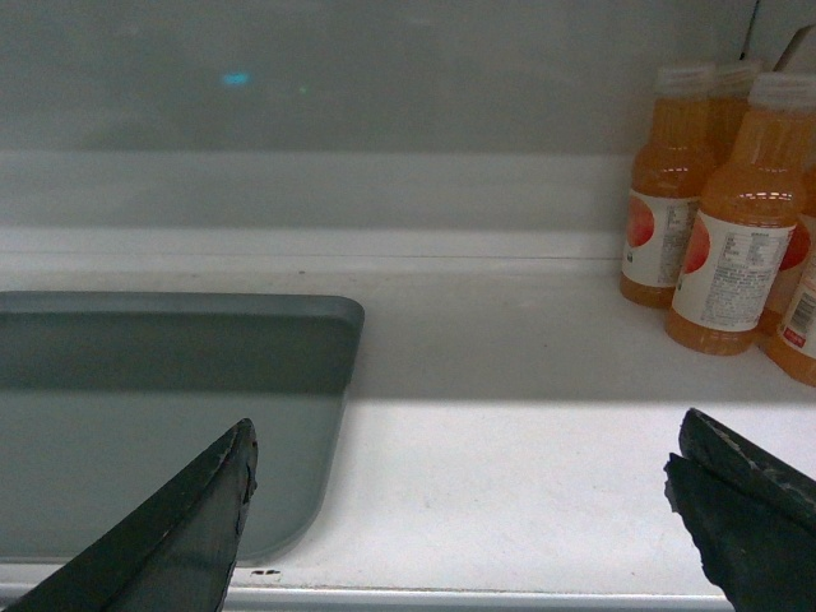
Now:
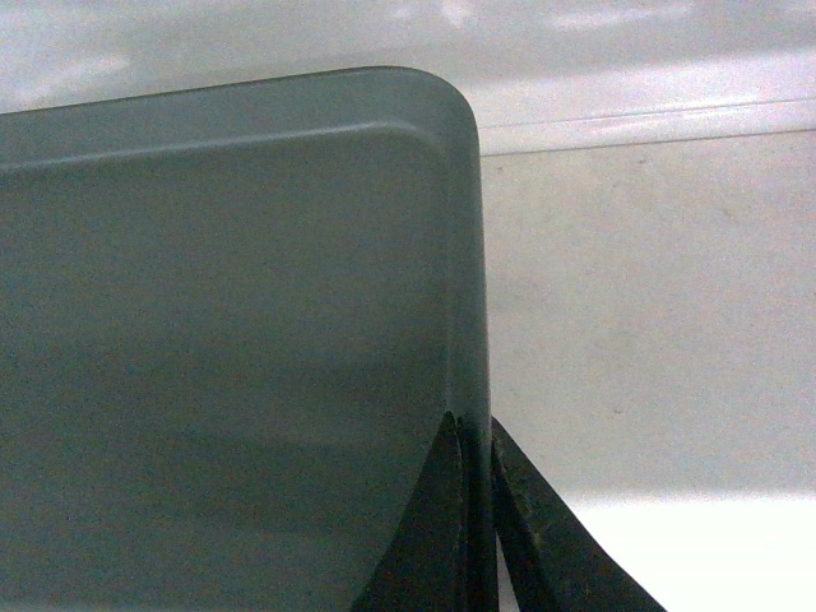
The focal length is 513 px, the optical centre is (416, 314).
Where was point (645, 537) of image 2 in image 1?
[427, 415]
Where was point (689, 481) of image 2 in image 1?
[456, 396]
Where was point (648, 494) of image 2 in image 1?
[433, 400]
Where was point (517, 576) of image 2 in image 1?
on the gripper
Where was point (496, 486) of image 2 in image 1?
on the gripper
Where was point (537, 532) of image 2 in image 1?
on the gripper
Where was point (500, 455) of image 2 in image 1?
on the gripper
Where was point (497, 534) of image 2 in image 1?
on the gripper
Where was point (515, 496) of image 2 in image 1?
on the gripper
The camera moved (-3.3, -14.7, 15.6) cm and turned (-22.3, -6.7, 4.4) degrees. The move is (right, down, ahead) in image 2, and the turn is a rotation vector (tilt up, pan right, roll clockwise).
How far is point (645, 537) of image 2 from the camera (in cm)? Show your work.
Match in image 1: (427, 415)
Lens distortion: small
With the camera's turn undone = (427, 415) rotated by (22.3, 6.7, -4.4) degrees = (488, 209)
Shift in y = 209 - 537 = -328 px
Pixels from centre = 209 - 314 = -105 px
Depth = (focal length · move down - pixels from centre · move ahead) / shift = (513 · (-14.7) - (-105) · 15.6) / (-328) = (-7541.1 - (-1638)) / (-328) = -5903.1 / (-328) = 18.0 cm
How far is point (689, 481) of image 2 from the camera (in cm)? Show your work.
Match in image 1: (456, 396)
Lens distortion: small
With the camera's turn undone = (456, 396) rotated by (22.3, 6.7, -4.4) degrees = (518, 187)
Shift in y = 187 - 481 = -294 px
Pixels from centre = 187 - 314 = -127 px
Depth = (focal length · move down - pixels from centre · move ahead) / shift = (513 · (-14.7) - (-127) · 15.6) / (-294) = (-7541.1 - (-1981.2)) / (-294) = -5559.9 / (-294) = 18.9 cm
